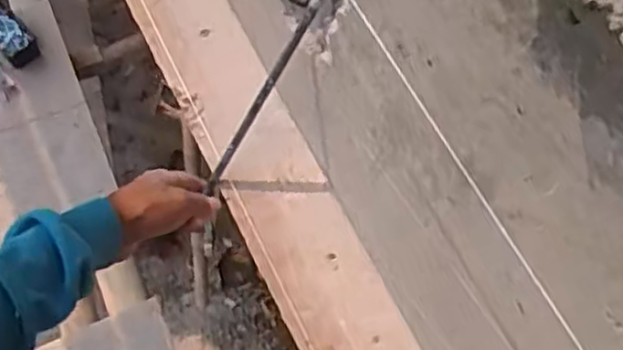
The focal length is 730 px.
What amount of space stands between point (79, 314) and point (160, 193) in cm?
81.3

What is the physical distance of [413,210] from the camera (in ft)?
1.685

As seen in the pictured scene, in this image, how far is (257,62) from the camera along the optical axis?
0.708m

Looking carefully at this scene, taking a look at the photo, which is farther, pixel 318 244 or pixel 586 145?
pixel 318 244

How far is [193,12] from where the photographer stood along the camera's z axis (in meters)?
0.742

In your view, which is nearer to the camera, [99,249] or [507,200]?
[507,200]

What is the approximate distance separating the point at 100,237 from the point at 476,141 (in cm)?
31.7

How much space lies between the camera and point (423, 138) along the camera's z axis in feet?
1.486

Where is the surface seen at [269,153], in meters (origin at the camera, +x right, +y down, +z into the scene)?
(-0.042, -0.021, 0.707)

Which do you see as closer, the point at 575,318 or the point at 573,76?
the point at 573,76

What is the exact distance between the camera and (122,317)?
1.346 meters

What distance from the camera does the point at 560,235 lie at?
36.1 cm

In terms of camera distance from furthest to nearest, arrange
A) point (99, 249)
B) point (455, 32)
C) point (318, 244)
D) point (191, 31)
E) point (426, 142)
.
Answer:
point (191, 31) → point (318, 244) → point (99, 249) → point (426, 142) → point (455, 32)

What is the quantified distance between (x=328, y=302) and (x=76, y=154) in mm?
927

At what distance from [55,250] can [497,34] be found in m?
0.339

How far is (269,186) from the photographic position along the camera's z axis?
27.00 inches

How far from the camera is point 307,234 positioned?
0.664 m

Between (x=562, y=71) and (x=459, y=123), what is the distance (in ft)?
0.328

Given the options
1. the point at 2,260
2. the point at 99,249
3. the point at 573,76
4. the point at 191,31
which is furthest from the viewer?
the point at 191,31

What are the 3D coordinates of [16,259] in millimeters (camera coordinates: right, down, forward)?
(-208, 59, 507)

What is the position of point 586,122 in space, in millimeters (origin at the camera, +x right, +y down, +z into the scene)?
(113, -22, 309)

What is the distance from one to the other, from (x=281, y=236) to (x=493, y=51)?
1.176ft

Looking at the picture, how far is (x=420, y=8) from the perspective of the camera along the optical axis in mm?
390
